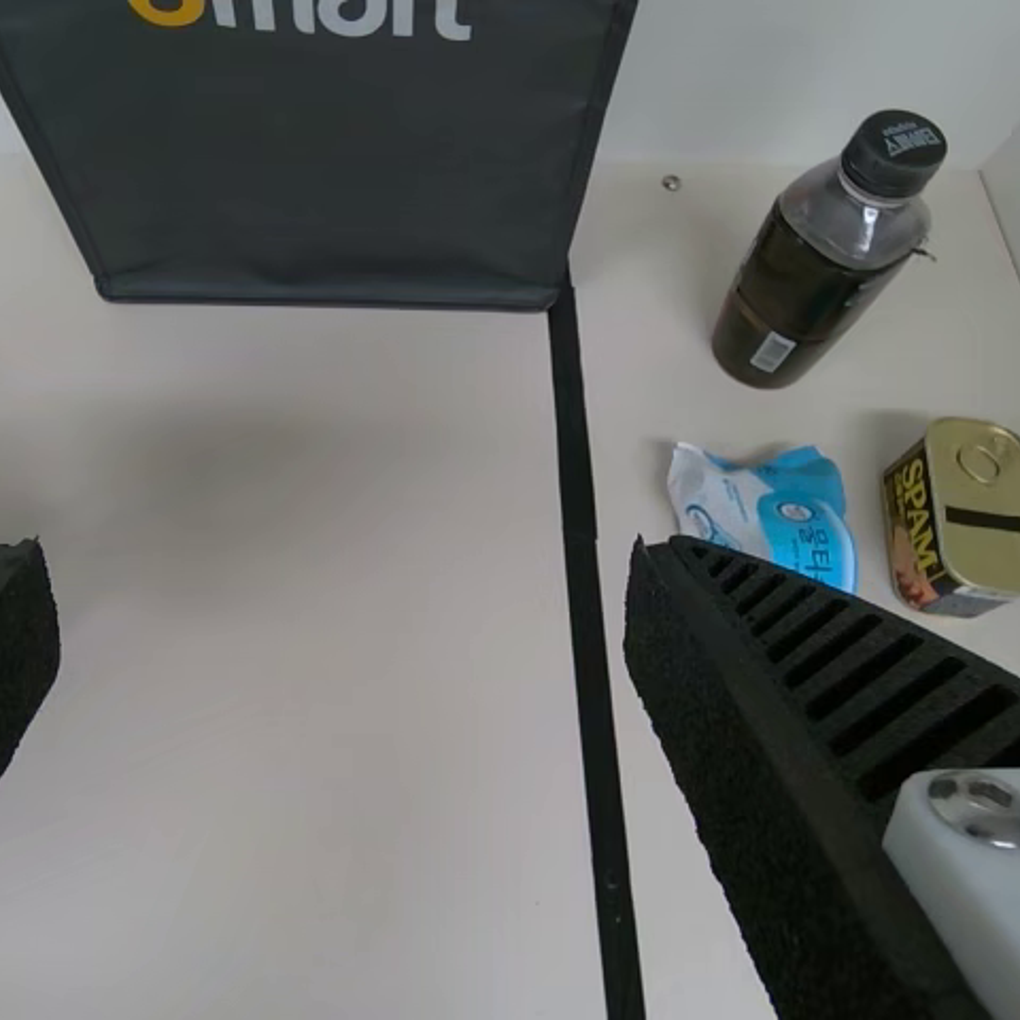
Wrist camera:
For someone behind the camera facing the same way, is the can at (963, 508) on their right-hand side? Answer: yes
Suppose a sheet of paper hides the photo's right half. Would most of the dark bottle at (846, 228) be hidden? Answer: yes
